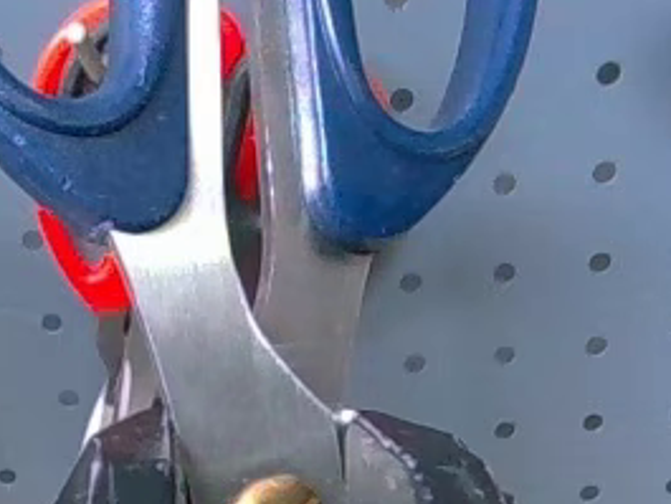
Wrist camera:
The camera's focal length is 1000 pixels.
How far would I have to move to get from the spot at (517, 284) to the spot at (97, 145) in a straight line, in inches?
7.6in
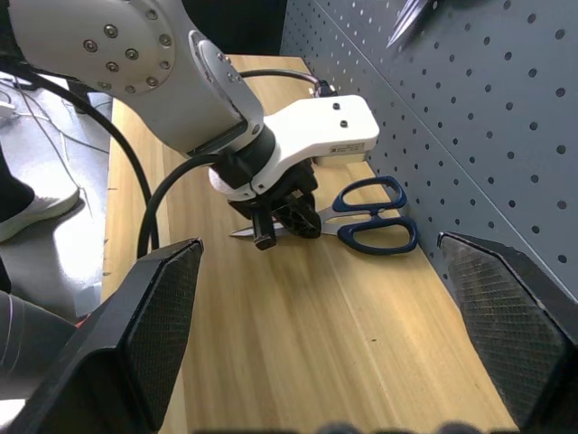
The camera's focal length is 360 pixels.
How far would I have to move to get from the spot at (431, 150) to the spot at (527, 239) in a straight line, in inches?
4.5in
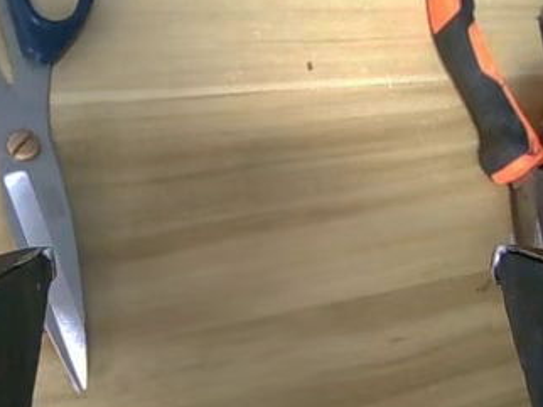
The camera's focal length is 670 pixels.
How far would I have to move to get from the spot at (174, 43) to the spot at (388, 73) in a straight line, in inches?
3.4in
